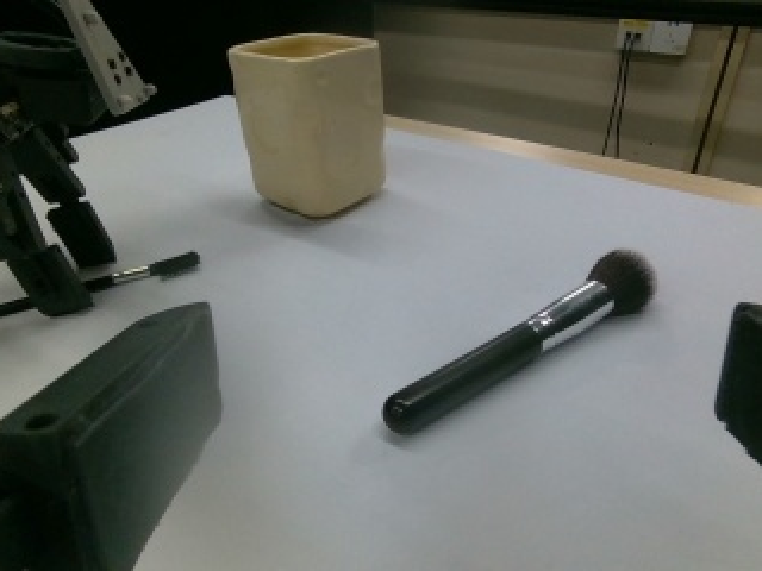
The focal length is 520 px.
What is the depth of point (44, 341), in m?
0.26
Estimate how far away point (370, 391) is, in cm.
23.0
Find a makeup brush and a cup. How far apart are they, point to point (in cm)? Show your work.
Makeup brush: at (615, 291), depth ~ 26.2 cm
Cup: at (308, 79), depth ~ 31.0 cm
Gap in the image plane ~ 20.9 cm
Depth gap = 31.0 - 26.2 = 4.8 cm
Distance = sqrt(gap in the image plane**2 + depth gap**2) = sqrt(20.9**2 + 4.8**2) = 21.4 cm
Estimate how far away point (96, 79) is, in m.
0.24
